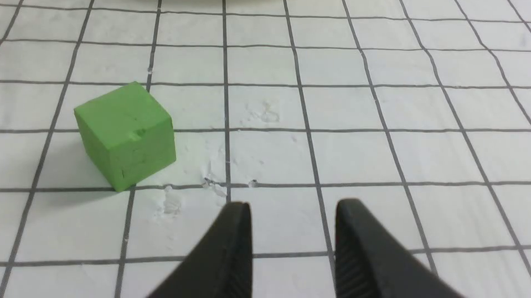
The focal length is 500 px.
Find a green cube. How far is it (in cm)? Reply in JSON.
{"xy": [125, 125], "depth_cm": 23.6}
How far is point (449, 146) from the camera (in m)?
0.29
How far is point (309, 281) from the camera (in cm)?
22.5
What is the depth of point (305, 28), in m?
0.36
